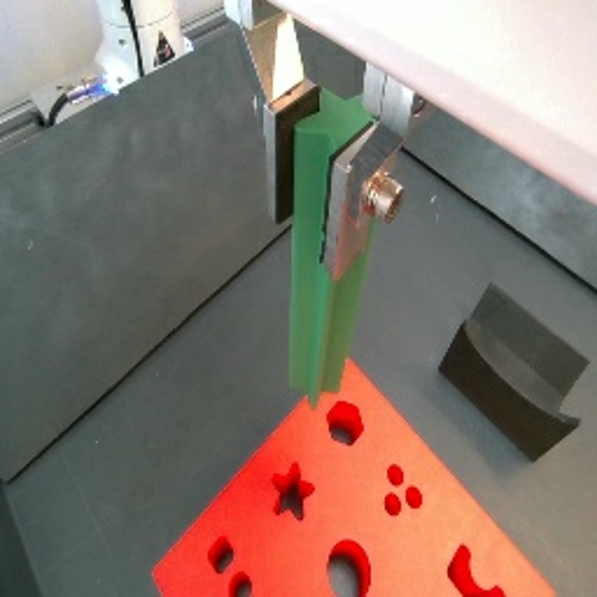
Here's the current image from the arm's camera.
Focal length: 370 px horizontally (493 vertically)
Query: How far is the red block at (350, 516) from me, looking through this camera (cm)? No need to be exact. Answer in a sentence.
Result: The distance between the lens and the red block at (350, 516) is 31 cm.
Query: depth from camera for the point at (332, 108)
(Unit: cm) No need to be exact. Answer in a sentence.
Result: The picture puts the point at (332, 108) at a depth of 15 cm.
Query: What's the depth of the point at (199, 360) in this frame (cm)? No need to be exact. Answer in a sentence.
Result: The camera is separated from the point at (199, 360) by 44 cm.
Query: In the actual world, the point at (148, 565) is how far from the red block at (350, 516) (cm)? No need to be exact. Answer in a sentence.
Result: In the real scene, the point at (148, 565) and the red block at (350, 516) are separated by 19 cm, point to point.
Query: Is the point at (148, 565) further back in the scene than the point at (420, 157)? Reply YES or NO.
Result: NO
